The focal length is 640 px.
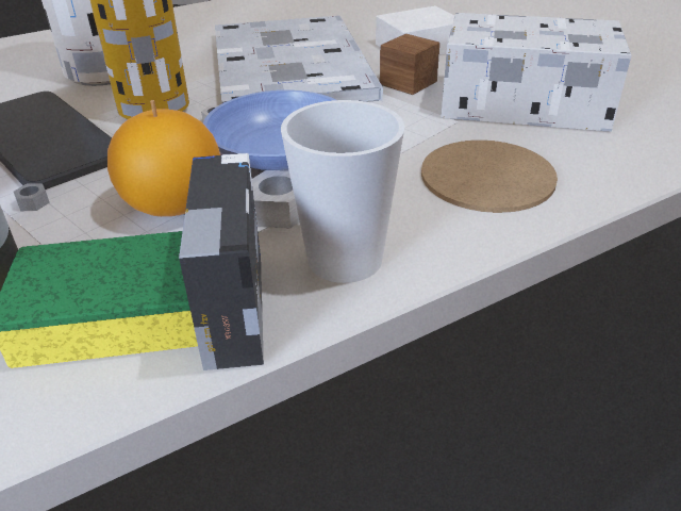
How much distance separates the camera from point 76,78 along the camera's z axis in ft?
1.98

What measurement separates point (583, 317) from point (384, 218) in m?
1.41

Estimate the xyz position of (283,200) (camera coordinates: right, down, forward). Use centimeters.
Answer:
(-3.6, -3.5, 40.6)

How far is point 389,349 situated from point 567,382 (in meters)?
1.22

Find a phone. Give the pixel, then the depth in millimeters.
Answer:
(49, 141), 504 millimeters

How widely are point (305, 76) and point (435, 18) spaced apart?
0.17m

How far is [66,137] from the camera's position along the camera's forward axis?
50.7 cm

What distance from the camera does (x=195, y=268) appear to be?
0.926 ft

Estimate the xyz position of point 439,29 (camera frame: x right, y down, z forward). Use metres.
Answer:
(0.099, -0.225, 0.640)

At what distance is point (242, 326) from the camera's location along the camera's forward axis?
12.05 inches

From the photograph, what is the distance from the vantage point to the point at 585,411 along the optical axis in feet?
4.57

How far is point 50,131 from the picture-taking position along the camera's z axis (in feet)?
1.70

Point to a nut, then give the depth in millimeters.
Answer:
(31,197), 434 millimeters

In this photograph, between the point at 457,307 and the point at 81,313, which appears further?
the point at 457,307

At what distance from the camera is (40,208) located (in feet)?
1.45

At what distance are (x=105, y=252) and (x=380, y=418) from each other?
3.668ft

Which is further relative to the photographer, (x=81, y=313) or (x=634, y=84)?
(x=634, y=84)

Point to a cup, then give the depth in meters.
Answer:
(344, 183), 0.324 meters

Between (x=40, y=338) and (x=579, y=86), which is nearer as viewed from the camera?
(x=40, y=338)

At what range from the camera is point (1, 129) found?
52.1 centimetres

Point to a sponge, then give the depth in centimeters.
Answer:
[95,300], 31.7 centimeters
